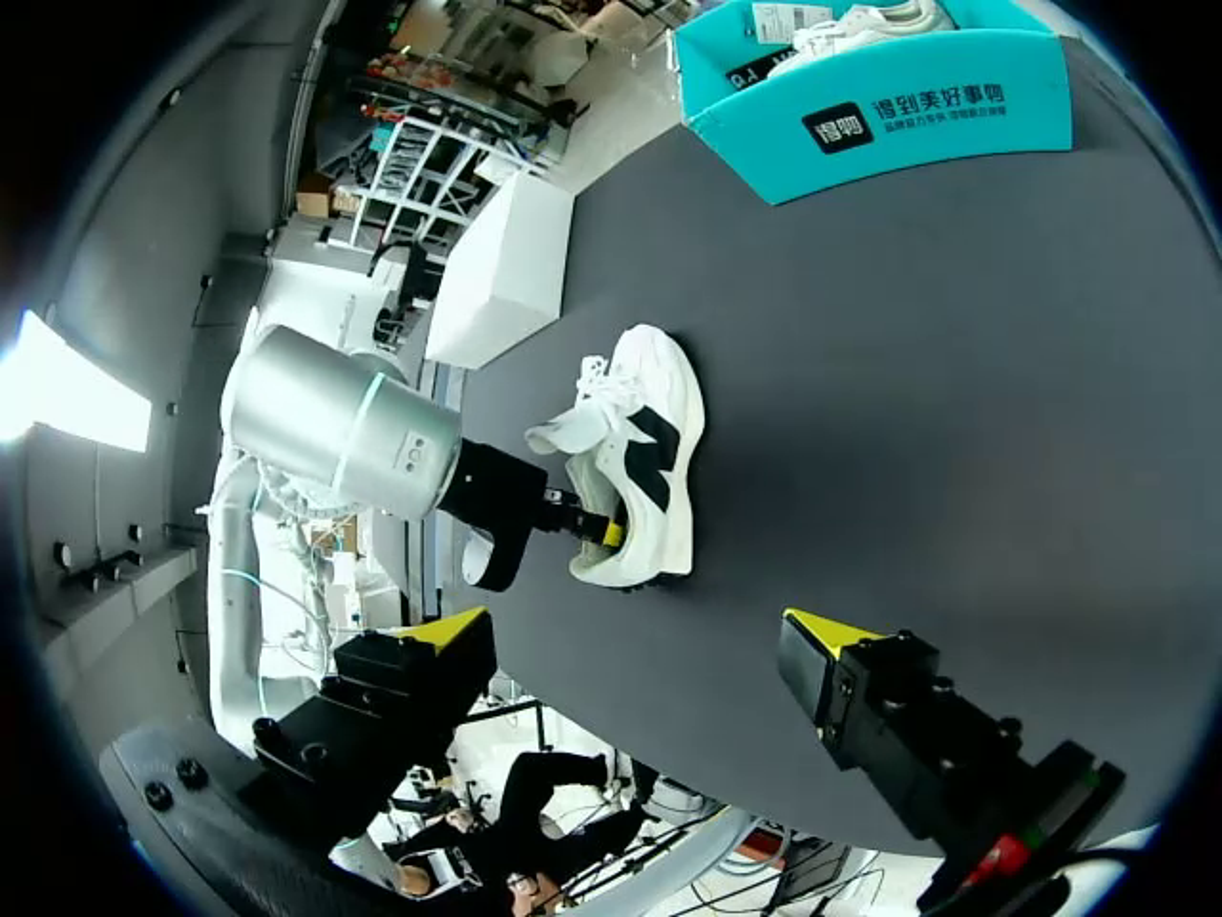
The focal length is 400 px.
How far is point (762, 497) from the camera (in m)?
0.37
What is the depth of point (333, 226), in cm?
309.7
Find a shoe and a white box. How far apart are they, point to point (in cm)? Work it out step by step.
Shoe: pixel (631, 434), depth ≈ 39.1 cm
White box: pixel (503, 285), depth ≈ 57.3 cm
Difference in the image plane ≈ 33.7 cm
Depth difference = 57.3 - 39.1 = 18.2 cm
Distance = √(difference in the image plane² + depth difference²) = √(33.7² + 18.2²) = 38.3 cm
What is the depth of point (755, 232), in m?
0.39
